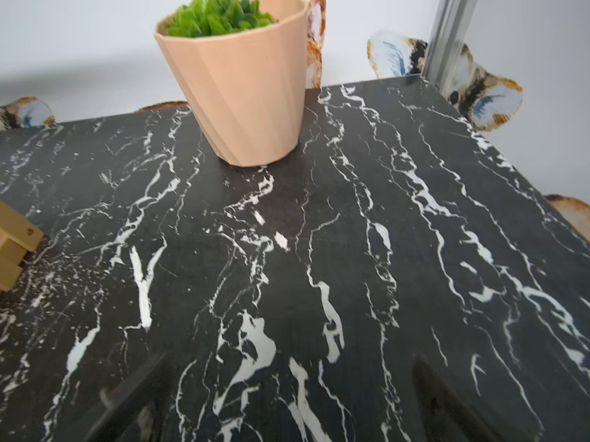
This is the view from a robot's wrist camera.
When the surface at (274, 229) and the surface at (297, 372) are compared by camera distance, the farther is the surface at (274, 229).
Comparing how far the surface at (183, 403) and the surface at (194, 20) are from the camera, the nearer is the surface at (183, 403).
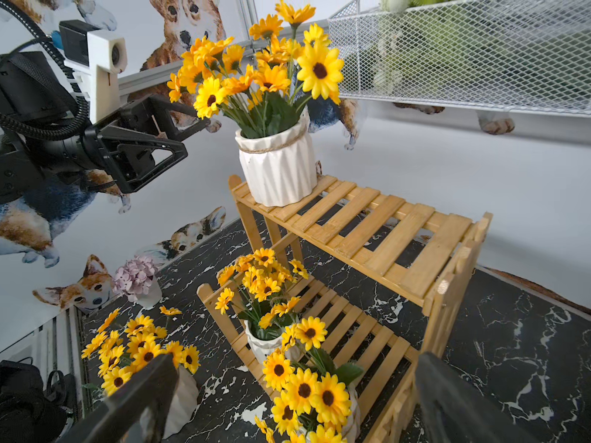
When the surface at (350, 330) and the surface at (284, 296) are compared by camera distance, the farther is the surface at (350, 330).
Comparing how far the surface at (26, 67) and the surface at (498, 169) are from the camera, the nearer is the surface at (26, 67).
